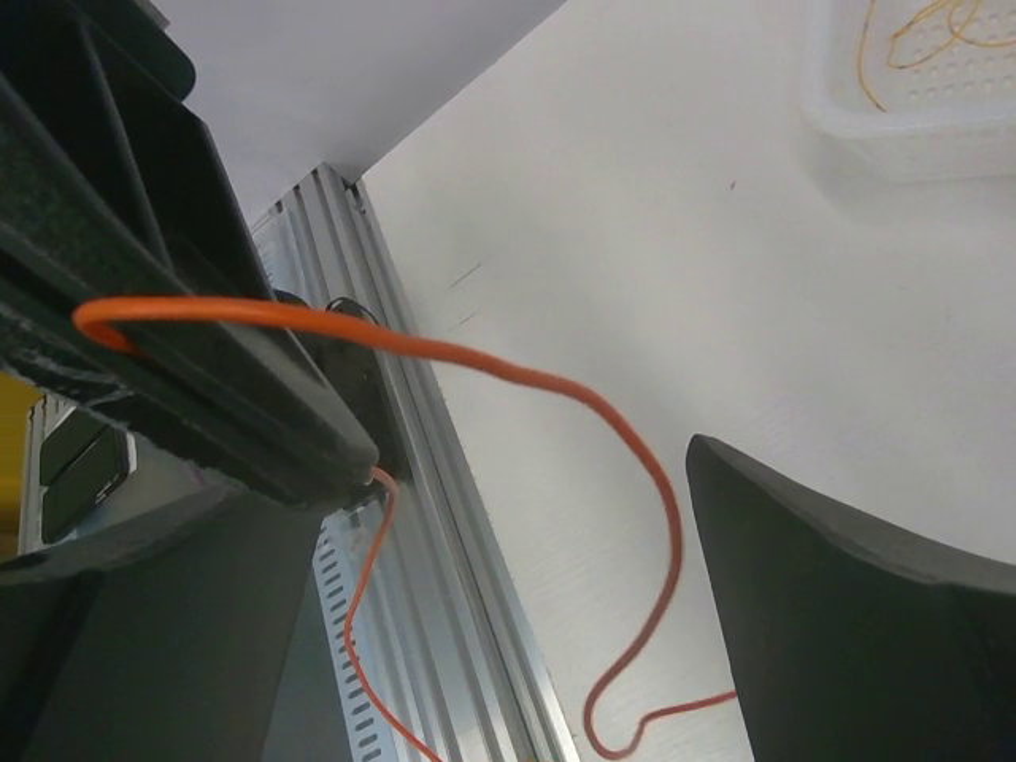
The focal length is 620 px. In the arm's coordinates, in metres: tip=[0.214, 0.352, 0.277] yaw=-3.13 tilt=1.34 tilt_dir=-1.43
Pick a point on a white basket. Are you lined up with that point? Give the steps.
White basket: at (946, 126)
Spot straight below the gripper: (504, 462)
Offset right in the picture ~ 0.147 m
Offset up in the picture ~ 0.181 m
Picture right, in the arm's axes = (cos(yaw), sin(yaw)) = (cos(-3.13), sin(-3.13)) = (-1.000, -0.012)
Picture up, in the arm's axes = (-sin(yaw), cos(yaw)) = (0.012, -1.000)
Move = offset right * picture right + offset up * picture up = 0.147 * (-1.000, -0.012) + 0.181 * (0.012, -1.000) = (-0.145, -0.183) m
Target = tip + move = (0.214, 0.352) + (-0.145, -0.183) = (0.069, 0.169) m
Distance to move = sqrt((-0.145)**2 + (-0.183)**2) = 0.233 m
Lined up (within 0.02 m)? 0.233 >= 0.02, so no
